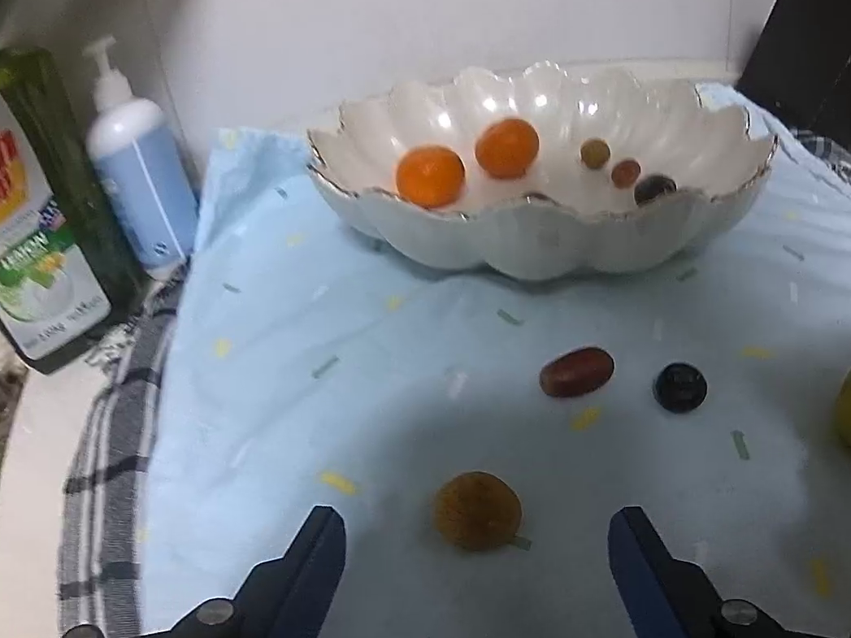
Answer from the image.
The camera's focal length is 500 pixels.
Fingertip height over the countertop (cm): 3
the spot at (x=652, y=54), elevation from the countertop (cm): 6
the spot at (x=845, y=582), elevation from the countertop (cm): 0
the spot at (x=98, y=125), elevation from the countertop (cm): 12
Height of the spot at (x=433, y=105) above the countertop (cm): 4
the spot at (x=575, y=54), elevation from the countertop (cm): 6
